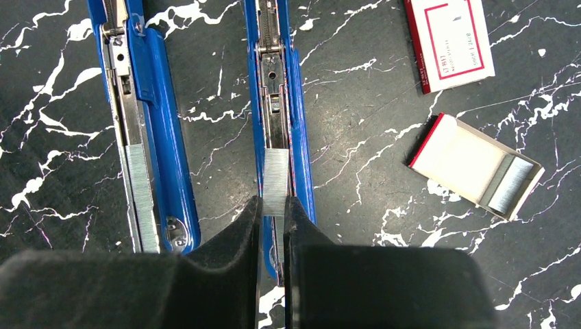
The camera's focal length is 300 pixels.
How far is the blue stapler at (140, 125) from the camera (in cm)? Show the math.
Physical size ~ 3.6 cm
Edges: (115, 130), (177, 119)
Size in pixels = sqrt((177 - 115)**2 + (130 - 119)**2) = 63 px
Depth = focal length * physical size / size in pixels = 300 * 3.6 / 63 = 17.1 cm
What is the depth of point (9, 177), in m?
0.204
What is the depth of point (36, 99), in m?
0.198
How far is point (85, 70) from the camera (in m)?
0.195
